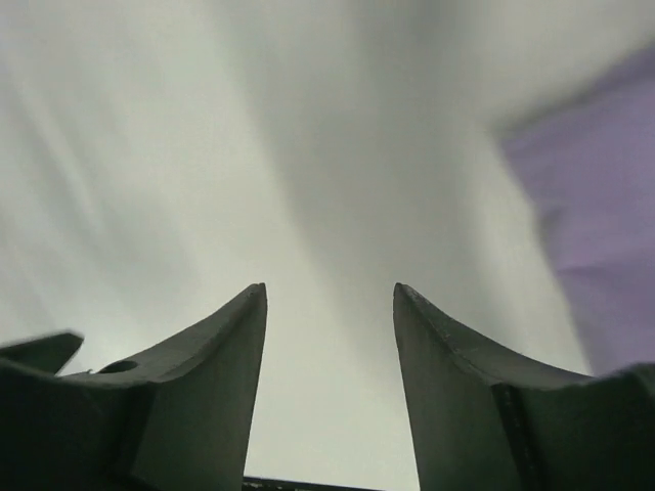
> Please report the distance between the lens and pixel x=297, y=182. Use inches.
About 10.4 in from the camera.
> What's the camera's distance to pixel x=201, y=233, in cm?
32.2 cm or so.
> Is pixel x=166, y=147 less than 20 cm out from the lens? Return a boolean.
False
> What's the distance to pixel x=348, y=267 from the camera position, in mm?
Pixel x=348, y=267 sits about 272 mm away.
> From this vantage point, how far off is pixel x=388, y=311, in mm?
Around 270 mm.
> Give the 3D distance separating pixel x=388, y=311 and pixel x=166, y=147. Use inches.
I get 8.1 in.
